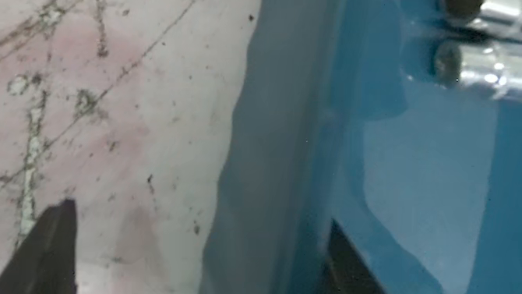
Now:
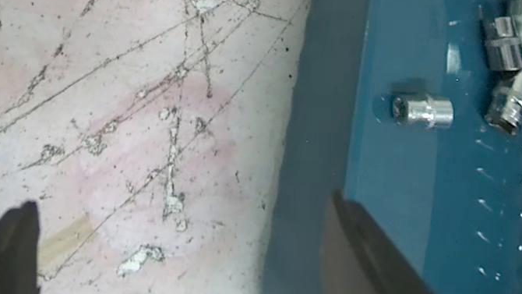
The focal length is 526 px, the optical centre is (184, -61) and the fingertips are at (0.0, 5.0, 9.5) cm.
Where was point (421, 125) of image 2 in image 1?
[482, 93]
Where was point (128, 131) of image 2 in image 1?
out of view
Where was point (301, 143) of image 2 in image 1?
[243, 135]
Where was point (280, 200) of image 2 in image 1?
[217, 222]
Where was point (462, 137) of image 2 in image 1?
out of view
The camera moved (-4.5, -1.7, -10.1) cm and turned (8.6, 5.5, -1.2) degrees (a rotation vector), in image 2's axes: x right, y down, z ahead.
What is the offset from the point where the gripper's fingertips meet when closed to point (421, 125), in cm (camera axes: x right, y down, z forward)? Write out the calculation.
Match in image 1: (482, 93)
Lens distortion: small, but non-square pixels can throw off triangulation
Estimated depth ≈ 24.8 cm
Right of the camera ≈ 11.2 cm
Down from the camera ≈ 8.2 cm
Offset = (right, down, depth) - fingertips = (11.2, 8.2, 24.8) - (0.0, 5.0, 9.5) = (11.2, 3.2, 15.3) cm
Is that point where the fingertips would close? no
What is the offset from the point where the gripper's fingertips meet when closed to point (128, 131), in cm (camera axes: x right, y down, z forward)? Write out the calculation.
Match in image 1: out of view, so can't triangulate
Estimated depth ≈ 21.2 cm
Right of the camera ≈ -2.2 cm
Down from the camera ≈ 7.2 cm
Offset = (right, down, depth) - fingertips = (-2.2, 7.2, 21.2) - (0.0, 5.0, 9.5) = (-2.2, 2.2, 11.7) cm
Is that point where the fingertips would close? no
